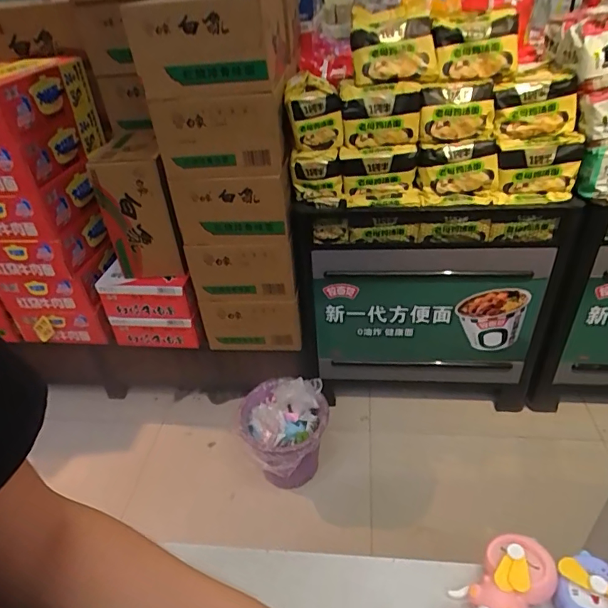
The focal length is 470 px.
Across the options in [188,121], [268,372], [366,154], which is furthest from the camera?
[268,372]

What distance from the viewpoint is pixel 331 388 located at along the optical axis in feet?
5.990

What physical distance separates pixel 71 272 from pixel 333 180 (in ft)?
2.941

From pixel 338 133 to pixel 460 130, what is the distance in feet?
1.101

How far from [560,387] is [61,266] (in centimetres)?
171.7

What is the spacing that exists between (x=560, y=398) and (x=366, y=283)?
818 mm

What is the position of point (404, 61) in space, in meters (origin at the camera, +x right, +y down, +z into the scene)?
(0.298, -0.719, 1.370)

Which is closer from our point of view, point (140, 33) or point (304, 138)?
point (140, 33)

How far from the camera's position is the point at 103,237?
1681 mm

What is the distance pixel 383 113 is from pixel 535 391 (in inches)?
42.29

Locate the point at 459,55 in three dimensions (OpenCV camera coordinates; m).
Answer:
(0.412, -0.658, 1.224)

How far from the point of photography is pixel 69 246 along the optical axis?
1.499 m

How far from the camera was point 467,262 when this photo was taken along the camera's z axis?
1.397m

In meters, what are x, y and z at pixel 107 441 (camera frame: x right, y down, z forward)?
(-0.740, 0.517, 1.767)

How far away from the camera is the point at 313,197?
1.385 metres

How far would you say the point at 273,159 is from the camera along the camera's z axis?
50.21 inches

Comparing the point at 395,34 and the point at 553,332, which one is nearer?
the point at 395,34

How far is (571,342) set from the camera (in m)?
1.522

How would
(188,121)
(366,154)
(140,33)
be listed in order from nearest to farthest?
(140,33), (188,121), (366,154)

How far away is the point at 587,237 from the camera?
1328 millimetres

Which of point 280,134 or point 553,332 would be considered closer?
point 280,134

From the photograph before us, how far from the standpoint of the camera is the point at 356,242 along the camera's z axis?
140.4 cm

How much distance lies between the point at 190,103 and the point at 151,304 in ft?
2.254
